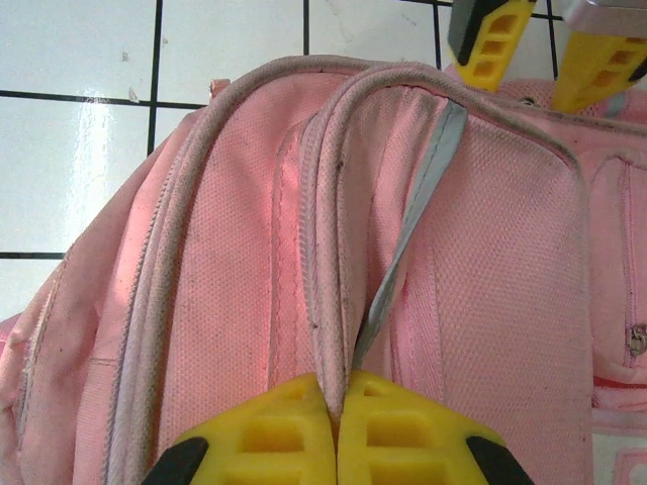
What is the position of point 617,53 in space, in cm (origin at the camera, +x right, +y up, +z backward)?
(13.4, 8.9, -18.1)

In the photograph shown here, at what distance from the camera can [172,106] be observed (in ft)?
0.853

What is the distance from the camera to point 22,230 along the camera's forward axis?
235 mm

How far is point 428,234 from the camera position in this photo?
5.36 inches

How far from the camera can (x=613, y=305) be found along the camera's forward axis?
198 millimetres

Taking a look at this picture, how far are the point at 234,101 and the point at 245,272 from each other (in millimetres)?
51

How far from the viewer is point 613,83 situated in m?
0.195

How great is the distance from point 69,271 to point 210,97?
0.148 meters

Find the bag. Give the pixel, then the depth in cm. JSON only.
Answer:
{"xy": [485, 263], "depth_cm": 14.1}

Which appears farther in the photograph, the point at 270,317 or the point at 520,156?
the point at 520,156

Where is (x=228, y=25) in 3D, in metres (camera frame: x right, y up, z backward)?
(-0.065, 0.153, -0.274)

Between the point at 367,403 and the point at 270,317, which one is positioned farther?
the point at 270,317

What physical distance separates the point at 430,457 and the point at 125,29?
0.306 metres

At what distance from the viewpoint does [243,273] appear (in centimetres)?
11.2

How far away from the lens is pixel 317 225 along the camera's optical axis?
0.316 ft

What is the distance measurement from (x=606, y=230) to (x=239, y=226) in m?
0.187

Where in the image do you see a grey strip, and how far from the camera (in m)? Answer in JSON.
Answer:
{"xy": [430, 182], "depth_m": 0.132}

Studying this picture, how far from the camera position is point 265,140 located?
0.398 ft

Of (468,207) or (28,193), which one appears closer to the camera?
(468,207)
